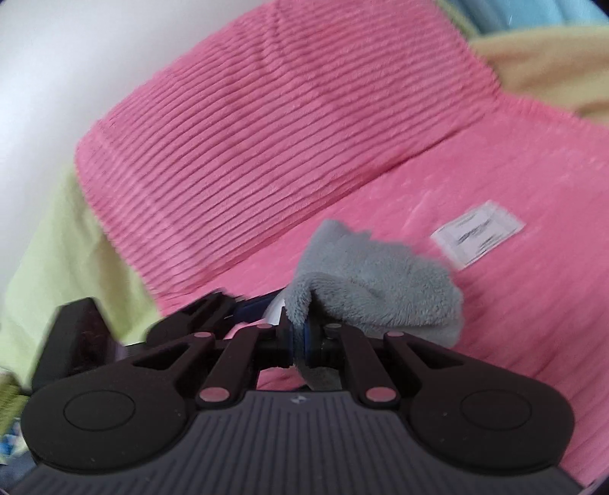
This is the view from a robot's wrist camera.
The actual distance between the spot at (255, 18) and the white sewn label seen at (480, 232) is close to fifty-five centimetres.
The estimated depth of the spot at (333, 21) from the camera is forty-two centimetres.
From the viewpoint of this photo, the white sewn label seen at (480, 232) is twenty-five centimetres away.
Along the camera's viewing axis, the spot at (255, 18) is forty-three centimetres out.
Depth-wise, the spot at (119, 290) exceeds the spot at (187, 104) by eighteen centimetres.
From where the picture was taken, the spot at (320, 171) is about forty-eight centimetres away.
